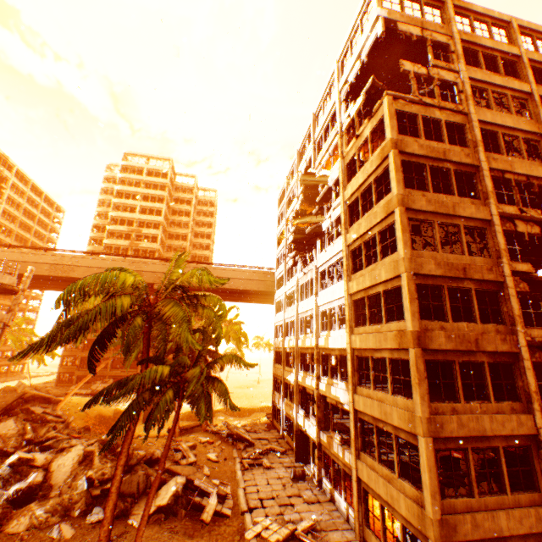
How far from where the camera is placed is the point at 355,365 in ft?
47.9

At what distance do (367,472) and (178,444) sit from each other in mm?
13941

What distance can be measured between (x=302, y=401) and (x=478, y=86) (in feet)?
79.9

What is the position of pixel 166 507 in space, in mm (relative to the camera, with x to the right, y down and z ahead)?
(-5192, 11750, 13453)

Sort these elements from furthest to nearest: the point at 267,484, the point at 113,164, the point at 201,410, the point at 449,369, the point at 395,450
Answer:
the point at 113,164
the point at 449,369
the point at 267,484
the point at 395,450
the point at 201,410

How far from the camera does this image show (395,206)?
1209 centimetres

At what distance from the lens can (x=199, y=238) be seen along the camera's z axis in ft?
221

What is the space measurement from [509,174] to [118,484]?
914 inches

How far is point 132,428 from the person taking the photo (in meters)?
11.0

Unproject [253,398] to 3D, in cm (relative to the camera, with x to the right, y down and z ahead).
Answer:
(-304, 2234, 4750)

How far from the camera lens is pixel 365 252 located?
48.3ft

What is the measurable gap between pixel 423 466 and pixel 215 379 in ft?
26.1

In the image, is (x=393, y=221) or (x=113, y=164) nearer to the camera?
(x=393, y=221)

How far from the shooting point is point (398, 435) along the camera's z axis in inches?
428

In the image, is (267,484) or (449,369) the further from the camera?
(449,369)

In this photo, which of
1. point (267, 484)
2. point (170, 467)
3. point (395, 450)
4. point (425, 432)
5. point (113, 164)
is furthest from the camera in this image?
point (113, 164)

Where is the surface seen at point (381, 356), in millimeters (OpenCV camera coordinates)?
(5059, 3896, 12406)

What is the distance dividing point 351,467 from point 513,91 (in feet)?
76.2

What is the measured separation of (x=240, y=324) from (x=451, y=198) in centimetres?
3435

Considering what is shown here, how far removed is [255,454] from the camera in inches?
825

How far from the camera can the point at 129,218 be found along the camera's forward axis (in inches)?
2164

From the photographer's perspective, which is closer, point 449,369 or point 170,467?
point 170,467

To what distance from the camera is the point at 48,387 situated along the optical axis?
47281 mm
